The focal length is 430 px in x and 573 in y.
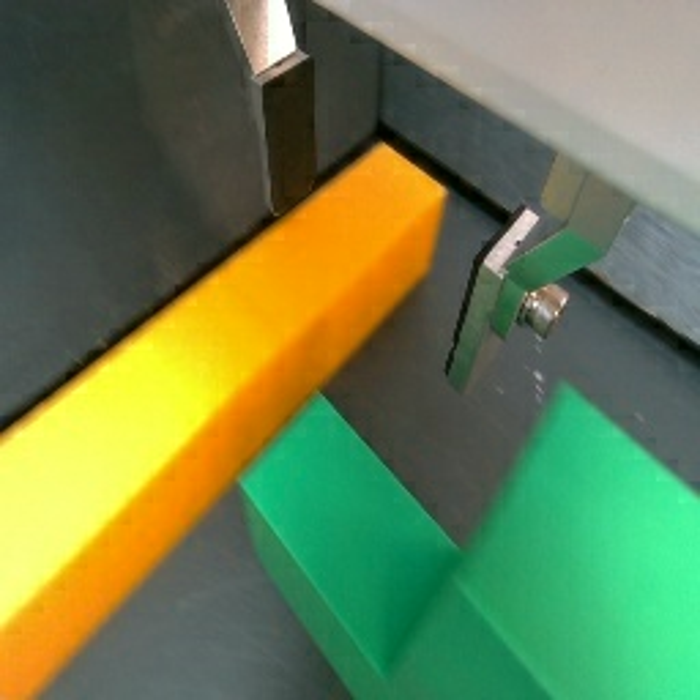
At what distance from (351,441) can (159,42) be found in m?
0.159

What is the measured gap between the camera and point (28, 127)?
157mm

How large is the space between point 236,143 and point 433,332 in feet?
0.379

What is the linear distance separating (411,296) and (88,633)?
161 millimetres

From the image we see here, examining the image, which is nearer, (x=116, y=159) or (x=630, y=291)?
(x=116, y=159)

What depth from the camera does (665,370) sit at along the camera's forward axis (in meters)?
0.198

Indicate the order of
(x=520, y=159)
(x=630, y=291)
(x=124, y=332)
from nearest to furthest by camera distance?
(x=124, y=332) < (x=630, y=291) < (x=520, y=159)

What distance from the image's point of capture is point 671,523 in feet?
0.177

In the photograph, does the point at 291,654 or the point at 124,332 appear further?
the point at 124,332

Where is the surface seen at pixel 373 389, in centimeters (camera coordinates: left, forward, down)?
(-1.3, 18.2, 1.2)

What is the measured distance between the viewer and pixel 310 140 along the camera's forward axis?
0.544 ft

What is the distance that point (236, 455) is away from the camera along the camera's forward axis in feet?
0.498

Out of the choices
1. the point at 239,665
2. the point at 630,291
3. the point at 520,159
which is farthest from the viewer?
the point at 520,159

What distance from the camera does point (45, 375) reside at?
0.531 ft

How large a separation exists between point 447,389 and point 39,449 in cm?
14.6

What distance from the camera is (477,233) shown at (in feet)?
0.767

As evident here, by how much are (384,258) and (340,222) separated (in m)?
0.021

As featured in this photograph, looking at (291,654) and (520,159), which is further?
(520,159)

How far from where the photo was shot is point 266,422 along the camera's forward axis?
15.8 centimetres

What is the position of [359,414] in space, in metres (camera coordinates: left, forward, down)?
(-0.007, 0.176, 0.019)

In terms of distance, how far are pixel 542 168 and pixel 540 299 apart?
144mm

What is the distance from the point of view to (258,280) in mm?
157

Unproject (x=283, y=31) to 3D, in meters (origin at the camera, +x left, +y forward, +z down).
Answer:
(0.020, 0.146, -0.083)
